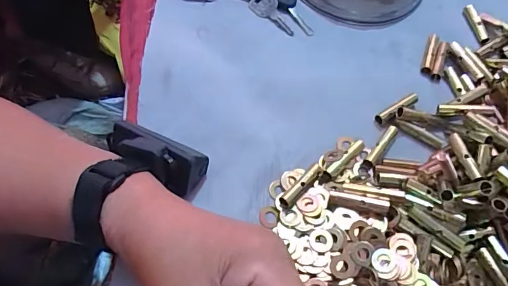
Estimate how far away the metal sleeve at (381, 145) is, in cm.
34.7
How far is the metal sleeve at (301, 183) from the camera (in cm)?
32.2
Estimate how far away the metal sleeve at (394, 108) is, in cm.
36.5
